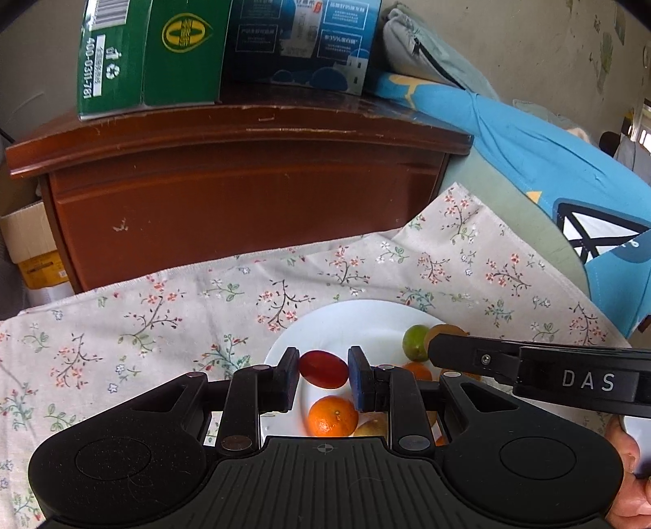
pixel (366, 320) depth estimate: 272 millimetres
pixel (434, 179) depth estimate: 366 millimetres
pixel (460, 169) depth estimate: 361 millimetres
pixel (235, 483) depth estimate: 47 millimetres
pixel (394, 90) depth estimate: 422 millimetres
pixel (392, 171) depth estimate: 325 millimetres
